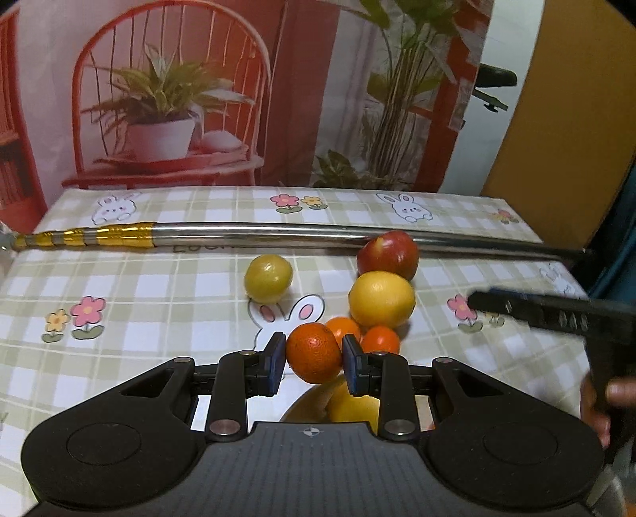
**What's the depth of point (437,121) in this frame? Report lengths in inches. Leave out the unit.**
23.6

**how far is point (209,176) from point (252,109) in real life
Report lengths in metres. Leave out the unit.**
0.165

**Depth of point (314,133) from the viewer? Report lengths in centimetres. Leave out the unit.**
56.7

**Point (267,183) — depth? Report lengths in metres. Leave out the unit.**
0.623

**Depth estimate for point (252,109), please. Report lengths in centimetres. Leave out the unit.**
49.7

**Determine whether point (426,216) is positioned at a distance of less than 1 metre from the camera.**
Yes

